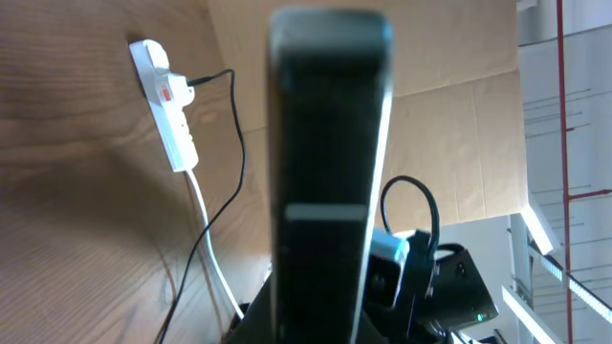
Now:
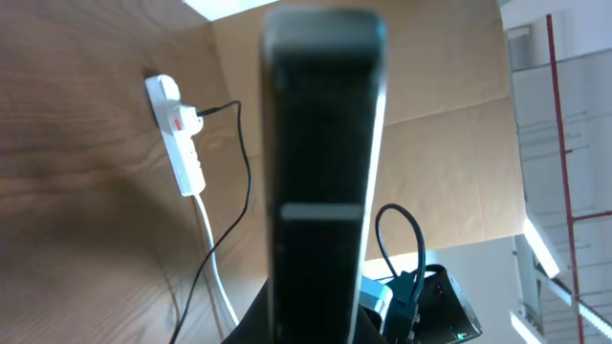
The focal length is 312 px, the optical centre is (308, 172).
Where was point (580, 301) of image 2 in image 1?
[571, 277]
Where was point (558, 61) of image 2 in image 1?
[565, 35]
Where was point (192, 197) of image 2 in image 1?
[184, 173]
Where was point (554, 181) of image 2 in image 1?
[553, 159]
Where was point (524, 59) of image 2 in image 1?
[530, 33]
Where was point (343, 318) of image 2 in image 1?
on the gripper
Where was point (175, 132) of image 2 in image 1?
[164, 102]
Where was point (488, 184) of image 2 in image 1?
[491, 162]
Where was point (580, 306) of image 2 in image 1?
[571, 281]
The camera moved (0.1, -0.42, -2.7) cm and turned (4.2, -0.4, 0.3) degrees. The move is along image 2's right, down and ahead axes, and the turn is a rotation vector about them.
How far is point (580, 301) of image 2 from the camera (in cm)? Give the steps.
In image 1: (571, 277)
Lens distortion: small
With the camera's turn undone = (571, 277) rotated by (-4.2, 0.4, -0.3) degrees = (583, 302)
Disparity in x = 583 − 580 = 3 px, too small to triangulate
Estimated depth ≈ 324.7 cm
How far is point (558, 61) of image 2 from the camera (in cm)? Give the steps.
In image 1: (565, 35)
Lens distortion: small
With the camera's turn undone = (565, 35) rotated by (-4.2, 0.4, -0.3) degrees = (561, 59)
Disparity in x = 561 − 558 = 3 px, too small to triangulate
Estimated depth ≈ 295.1 cm
